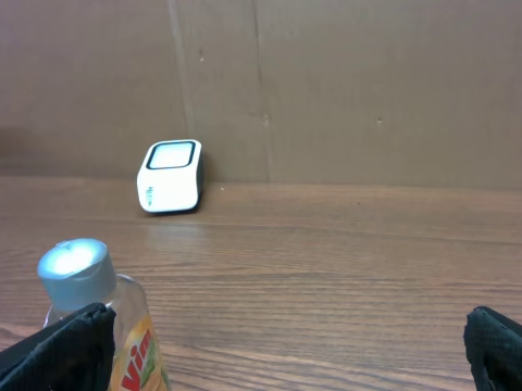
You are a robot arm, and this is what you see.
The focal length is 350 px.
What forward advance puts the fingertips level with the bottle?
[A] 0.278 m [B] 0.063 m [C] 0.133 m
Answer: B
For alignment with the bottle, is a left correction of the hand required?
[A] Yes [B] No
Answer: A
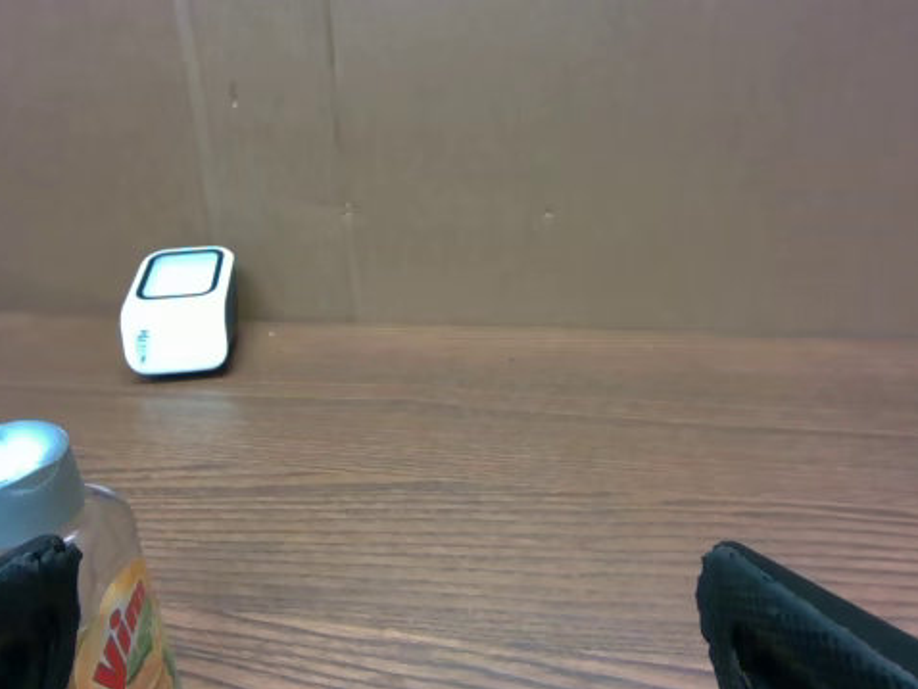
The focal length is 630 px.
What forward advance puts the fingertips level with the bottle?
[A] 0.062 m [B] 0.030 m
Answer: A
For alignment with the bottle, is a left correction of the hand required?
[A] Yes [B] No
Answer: A
